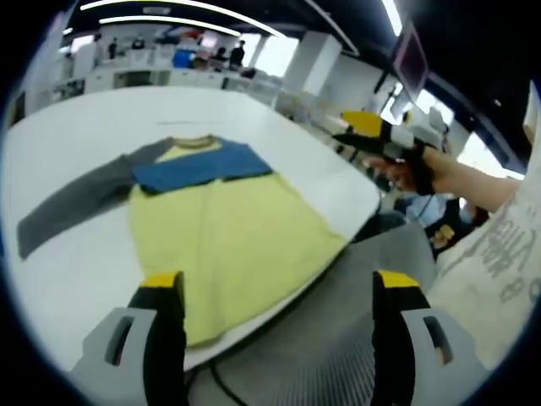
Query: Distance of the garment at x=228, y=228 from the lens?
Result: It's 27.2 cm away.
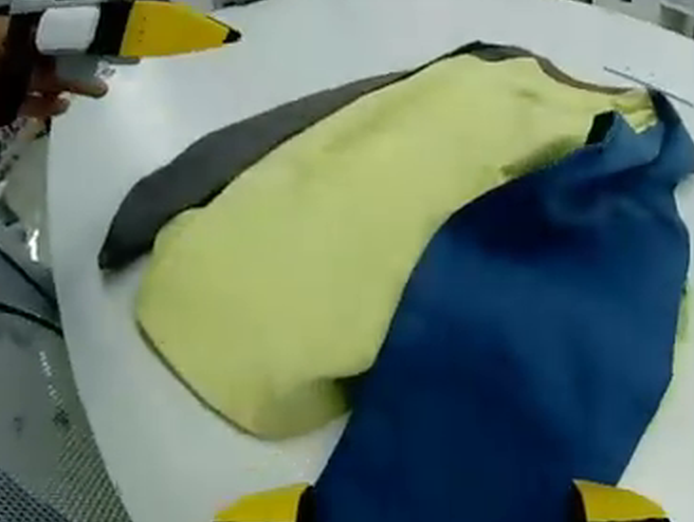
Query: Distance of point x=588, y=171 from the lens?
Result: It's 13.7 cm away.
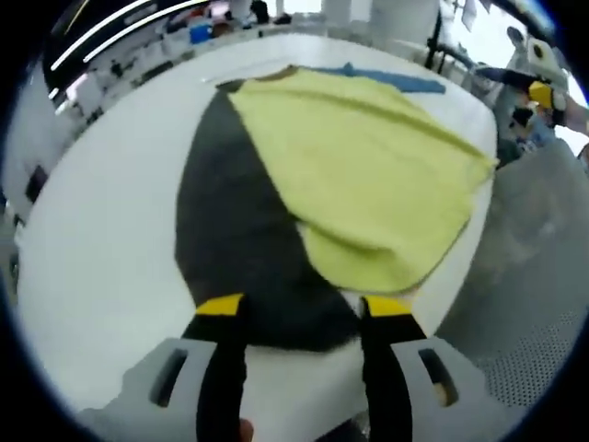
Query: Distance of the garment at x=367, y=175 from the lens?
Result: It's 16.8 cm away.
